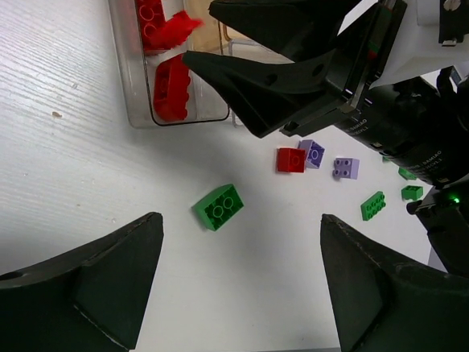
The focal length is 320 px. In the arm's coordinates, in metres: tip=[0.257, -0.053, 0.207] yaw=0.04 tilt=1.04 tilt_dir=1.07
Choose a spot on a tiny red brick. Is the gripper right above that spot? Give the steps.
Tiny red brick: pixel (290, 158)
Spot straight below the gripper: (109, 194)
Offset right in the picture: about 0.224 m
Offset up in the picture: about 0.037 m
Picture right, in the arm's axes = (cos(yaw), sin(yaw)) = (cos(0.04), sin(0.04)) = (0.999, 0.040)
Picture up, in the arm's axes = (-sin(yaw), cos(yaw)) = (-0.040, 0.999)
Move = offset right * picture right + offset up * picture up = 0.224 * (0.999, 0.040) + 0.037 * (-0.040, 0.999) = (0.222, 0.046) m
Goal = tip + move = (0.257, -0.053) + (0.222, 0.046) = (0.479, -0.007) m
Length of the move = sqrt(0.222^2 + 0.046^2) = 0.227 m
Lined up (within 0.02 m)? 0.227 >= 0.02, so no
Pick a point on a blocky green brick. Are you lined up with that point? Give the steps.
Blocky green brick: pixel (219, 206)
Spot straight below the gripper: (109, 194)
Offset right in the picture: about 0.109 m
Offset up in the picture: about -0.018 m
Picture right, in the arm's axes = (cos(yaw), sin(yaw)) = (cos(0.04), sin(0.04)) = (0.999, 0.040)
Picture up, in the arm's axes = (-sin(yaw), cos(yaw)) = (-0.040, 0.999)
Move = offset right * picture right + offset up * picture up = 0.109 * (0.999, 0.040) + (-0.018) * (-0.040, 0.999) = (0.110, -0.014) m
Goal = tip + move = (0.257, -0.053) + (0.110, -0.014) = (0.367, -0.067) m
Length of the move = sqrt(0.110^2 + (-0.014)^2) = 0.111 m
Lined up (within 0.02 m)? 0.111 >= 0.02, so no
